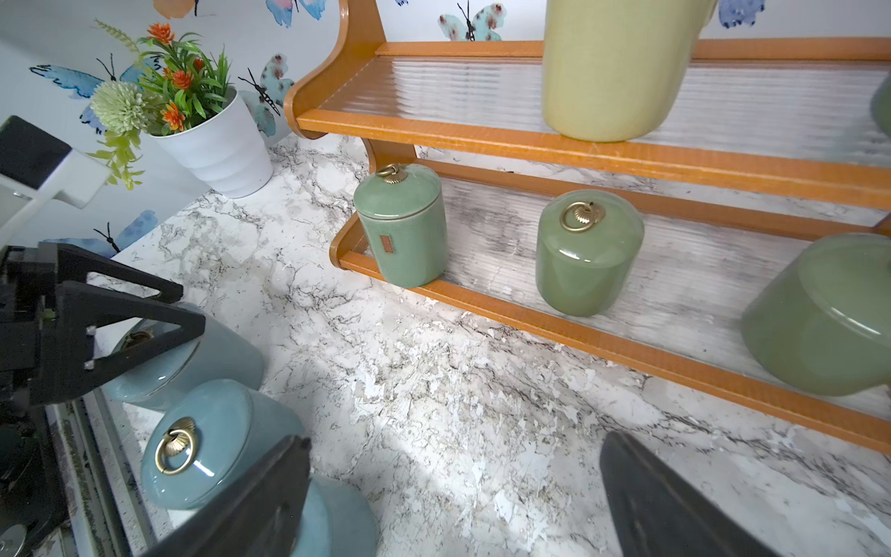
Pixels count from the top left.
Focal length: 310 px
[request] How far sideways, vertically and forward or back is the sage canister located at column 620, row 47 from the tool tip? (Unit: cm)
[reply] Right by 8.0 centimeters, up by 11.3 centimeters, forward by 11.6 centimeters.
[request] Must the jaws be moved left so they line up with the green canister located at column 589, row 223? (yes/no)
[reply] No.
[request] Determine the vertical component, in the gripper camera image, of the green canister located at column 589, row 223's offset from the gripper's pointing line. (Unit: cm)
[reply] Up by 2.1 centimeters.
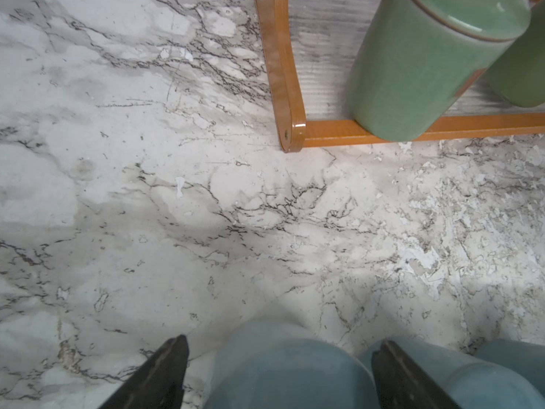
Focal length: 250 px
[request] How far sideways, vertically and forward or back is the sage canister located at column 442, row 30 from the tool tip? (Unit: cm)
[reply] Right by 8.2 centimeters, up by 10.6 centimeters, forward by 8.5 centimeters.
